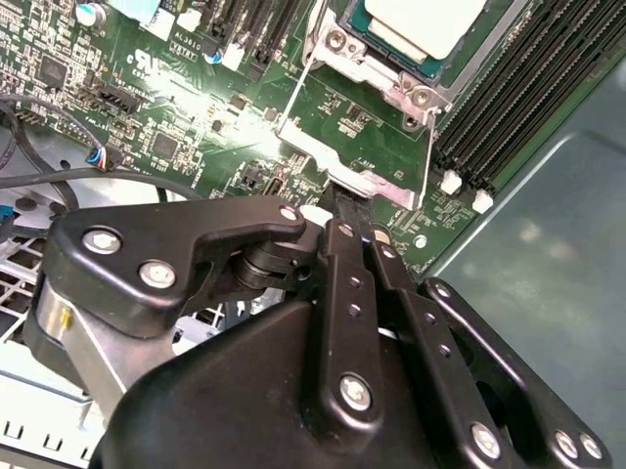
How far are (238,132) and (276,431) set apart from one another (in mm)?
160

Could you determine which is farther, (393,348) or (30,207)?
(30,207)

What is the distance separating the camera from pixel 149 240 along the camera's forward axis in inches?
3.02

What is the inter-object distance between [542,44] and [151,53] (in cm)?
17.4

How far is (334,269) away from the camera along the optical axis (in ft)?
0.311

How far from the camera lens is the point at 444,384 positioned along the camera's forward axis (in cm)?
7.3

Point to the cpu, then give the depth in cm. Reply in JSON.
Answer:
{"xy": [424, 21], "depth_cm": 15.8}

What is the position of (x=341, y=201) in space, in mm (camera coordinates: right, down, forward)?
(12, -12, 153)

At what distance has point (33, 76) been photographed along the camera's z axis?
18.1 centimetres

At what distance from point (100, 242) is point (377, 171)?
15.4 centimetres

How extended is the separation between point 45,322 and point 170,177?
14.3cm

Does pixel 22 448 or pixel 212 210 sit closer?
pixel 212 210

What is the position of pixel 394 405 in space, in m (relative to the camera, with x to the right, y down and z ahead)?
(0.016, 0.033, 0.073)

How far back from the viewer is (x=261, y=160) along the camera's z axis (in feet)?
0.657

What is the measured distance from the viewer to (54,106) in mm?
188

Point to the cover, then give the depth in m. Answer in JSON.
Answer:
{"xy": [382, 80], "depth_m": 0.173}

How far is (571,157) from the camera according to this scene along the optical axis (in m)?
0.174

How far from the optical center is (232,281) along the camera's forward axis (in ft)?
0.356

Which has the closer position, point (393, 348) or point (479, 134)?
point (393, 348)
